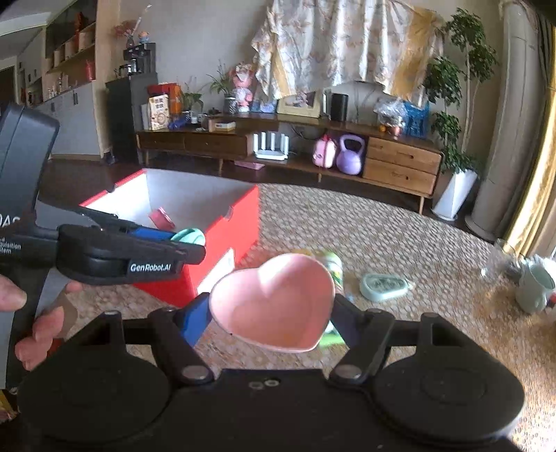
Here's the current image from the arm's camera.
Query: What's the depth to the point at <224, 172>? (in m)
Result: 2.05m.
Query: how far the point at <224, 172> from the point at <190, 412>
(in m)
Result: 2.12m.
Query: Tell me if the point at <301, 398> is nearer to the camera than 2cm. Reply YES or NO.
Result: NO.
